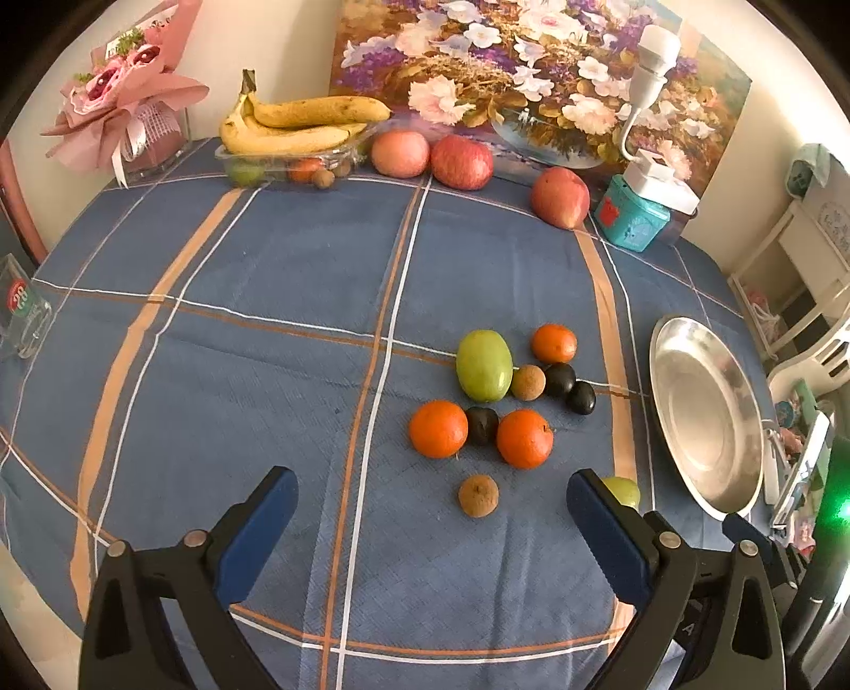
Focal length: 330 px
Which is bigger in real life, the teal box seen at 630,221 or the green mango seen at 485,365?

teal box

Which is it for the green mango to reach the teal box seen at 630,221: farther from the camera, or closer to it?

farther

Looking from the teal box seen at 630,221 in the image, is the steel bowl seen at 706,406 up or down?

down

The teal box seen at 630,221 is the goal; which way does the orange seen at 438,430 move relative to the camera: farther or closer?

farther

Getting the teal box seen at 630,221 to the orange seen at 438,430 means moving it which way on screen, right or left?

left

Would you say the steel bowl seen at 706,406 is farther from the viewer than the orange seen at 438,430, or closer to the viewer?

farther

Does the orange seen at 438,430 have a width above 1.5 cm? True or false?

True

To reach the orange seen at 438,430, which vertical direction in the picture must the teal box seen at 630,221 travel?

down

